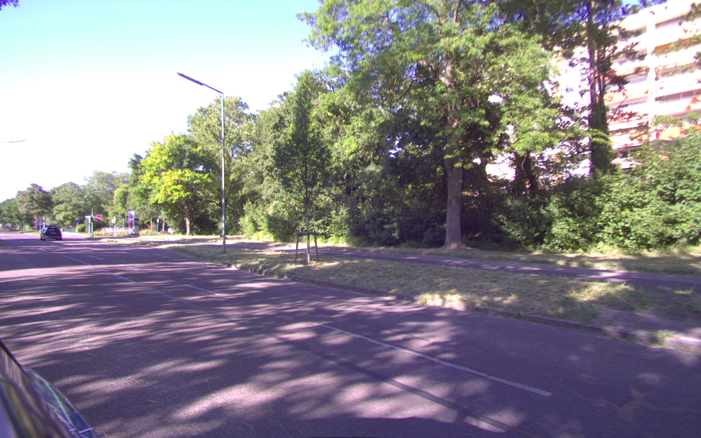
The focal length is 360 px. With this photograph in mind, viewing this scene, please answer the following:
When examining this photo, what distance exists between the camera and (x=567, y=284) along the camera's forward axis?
868 centimetres

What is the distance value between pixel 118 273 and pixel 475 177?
1521cm

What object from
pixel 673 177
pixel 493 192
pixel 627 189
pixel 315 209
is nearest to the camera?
pixel 673 177

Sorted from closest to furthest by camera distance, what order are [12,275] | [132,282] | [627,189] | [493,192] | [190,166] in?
1. [132,282]
2. [12,275]
3. [627,189]
4. [493,192]
5. [190,166]

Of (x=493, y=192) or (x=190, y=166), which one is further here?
(x=190, y=166)

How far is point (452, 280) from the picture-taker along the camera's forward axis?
9180mm

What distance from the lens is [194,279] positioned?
11449mm

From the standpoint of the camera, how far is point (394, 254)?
58.6 feet

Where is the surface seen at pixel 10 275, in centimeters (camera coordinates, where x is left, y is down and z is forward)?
(1034, 174, 1124)

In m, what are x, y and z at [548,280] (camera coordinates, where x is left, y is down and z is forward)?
(-5.11, 1.52, 9.14)

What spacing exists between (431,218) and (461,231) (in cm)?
282

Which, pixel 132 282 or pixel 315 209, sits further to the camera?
pixel 315 209

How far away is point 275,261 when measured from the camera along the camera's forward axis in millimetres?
15057

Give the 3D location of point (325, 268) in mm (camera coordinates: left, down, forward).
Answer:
(686, 1697, 12628)

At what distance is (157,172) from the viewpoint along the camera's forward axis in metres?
42.7

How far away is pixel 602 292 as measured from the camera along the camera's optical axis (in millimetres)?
7745

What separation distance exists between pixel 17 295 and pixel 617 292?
13.0 m

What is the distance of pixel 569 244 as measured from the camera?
55.5 feet

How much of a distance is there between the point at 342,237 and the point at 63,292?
671 inches

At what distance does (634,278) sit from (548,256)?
257 inches

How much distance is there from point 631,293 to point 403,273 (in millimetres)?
5080

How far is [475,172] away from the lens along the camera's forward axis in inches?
687

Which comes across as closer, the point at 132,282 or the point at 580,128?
the point at 132,282
